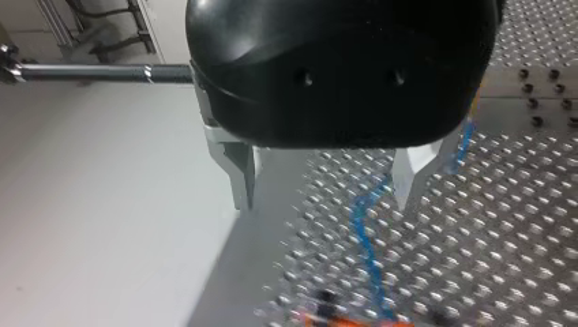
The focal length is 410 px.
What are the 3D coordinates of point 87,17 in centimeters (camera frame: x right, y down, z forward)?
(-102.4, -78.0, 208.4)

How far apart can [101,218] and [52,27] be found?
1163mm

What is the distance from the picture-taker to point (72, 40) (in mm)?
2020

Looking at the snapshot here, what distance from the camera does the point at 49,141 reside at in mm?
1719

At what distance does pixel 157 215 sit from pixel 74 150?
2.021 feet

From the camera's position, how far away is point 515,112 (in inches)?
16.32

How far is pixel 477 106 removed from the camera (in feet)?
1.412

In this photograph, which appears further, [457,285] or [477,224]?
[477,224]

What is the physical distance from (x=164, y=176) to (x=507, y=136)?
4.076ft

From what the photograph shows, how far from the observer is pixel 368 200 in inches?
13.82

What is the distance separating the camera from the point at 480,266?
0.295 m

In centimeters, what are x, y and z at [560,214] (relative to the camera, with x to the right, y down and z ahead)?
(20.6, 3.2, 32.0)

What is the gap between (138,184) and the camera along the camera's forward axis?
4.644ft

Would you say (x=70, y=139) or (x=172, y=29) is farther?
(x=172, y=29)

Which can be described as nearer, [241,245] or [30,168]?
[241,245]

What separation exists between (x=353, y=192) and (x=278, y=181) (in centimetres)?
7.0

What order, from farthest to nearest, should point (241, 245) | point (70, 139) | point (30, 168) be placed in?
point (70, 139)
point (30, 168)
point (241, 245)

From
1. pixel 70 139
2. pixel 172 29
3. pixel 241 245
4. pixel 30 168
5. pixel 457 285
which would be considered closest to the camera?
pixel 457 285

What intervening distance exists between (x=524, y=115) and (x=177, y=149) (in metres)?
1.321

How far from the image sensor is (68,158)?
1.609 meters

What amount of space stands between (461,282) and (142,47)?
2.304 meters

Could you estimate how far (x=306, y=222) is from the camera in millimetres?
341

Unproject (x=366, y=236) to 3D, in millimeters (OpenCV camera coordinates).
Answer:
(57, 50, 324)
